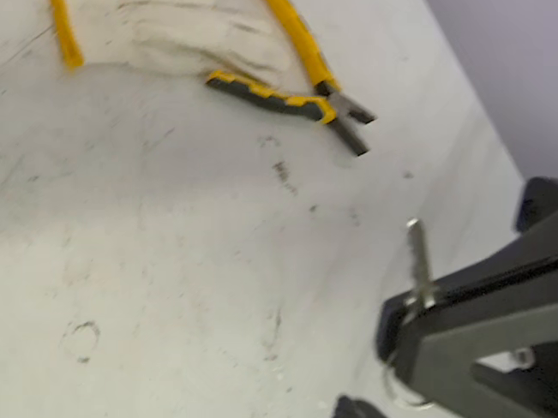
Query: Check whether pixel (220,389) lies at a greater depth than pixel (12,174).
A: No
B: Yes
Result: B
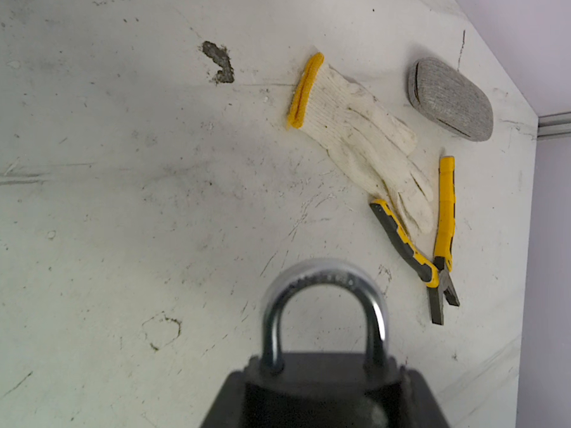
Query: Check whether pixel (429,427) lies at a greater depth than pixel (502,425).
A: Yes
B: No
Result: B
